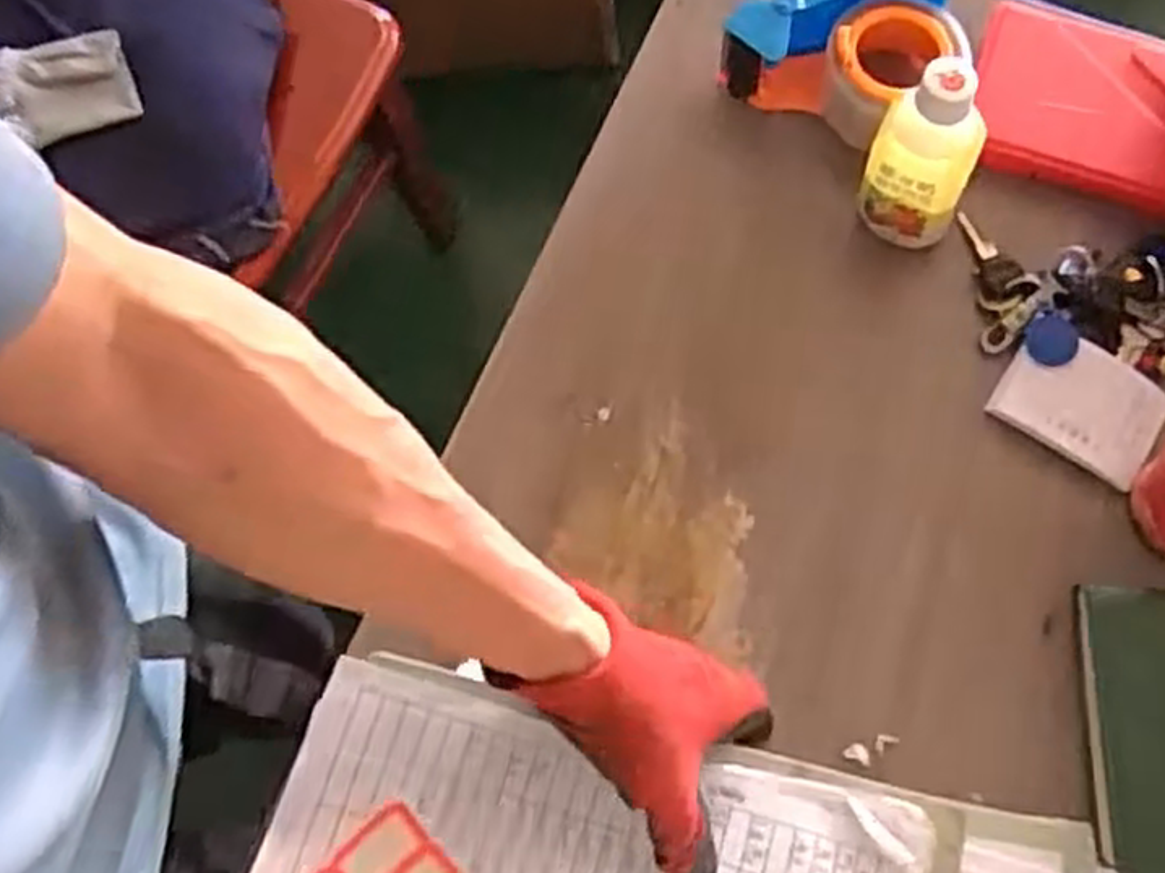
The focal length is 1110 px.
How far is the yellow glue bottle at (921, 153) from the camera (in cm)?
66.1
